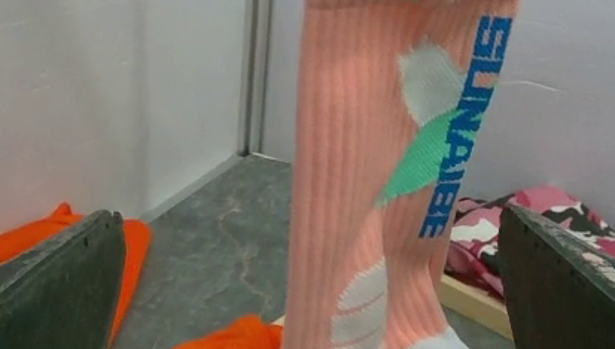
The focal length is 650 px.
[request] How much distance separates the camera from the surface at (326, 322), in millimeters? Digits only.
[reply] 227
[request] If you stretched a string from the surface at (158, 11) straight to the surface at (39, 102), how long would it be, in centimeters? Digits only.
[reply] 17.4
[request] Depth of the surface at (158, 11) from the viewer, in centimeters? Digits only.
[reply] 66.9
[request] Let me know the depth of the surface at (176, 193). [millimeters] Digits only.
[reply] 796
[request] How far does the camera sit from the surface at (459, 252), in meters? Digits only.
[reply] 0.616
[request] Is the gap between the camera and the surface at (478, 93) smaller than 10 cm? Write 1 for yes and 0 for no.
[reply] 0
